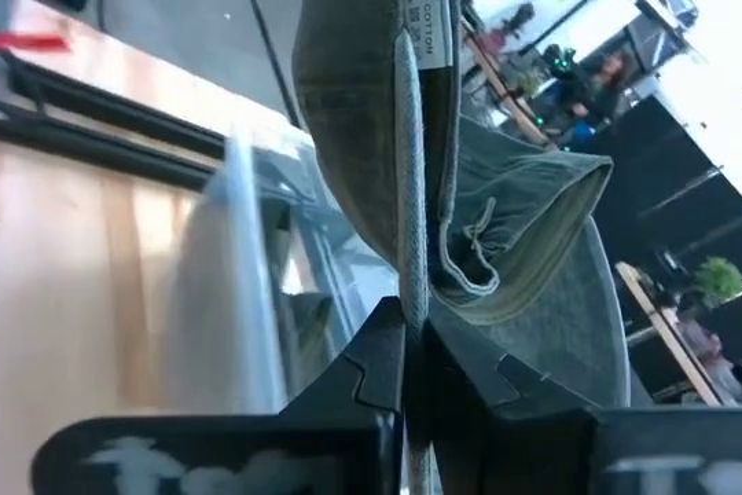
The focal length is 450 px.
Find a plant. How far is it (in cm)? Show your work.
Location: (722, 282)
Endpoints: (706, 261), (729, 297)
Size in pixels = √((729 - 706)² + (297 - 261)²) = 43 px
Real size ≈ 29.5 cm
Depth = focal length · real size / size in pixels = 450 · 29.5 / 43 = 308.7 cm
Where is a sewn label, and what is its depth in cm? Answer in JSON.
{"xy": [428, 54], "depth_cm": 10.0}
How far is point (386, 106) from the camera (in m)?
0.10
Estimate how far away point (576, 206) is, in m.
0.16
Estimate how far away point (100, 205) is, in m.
0.35
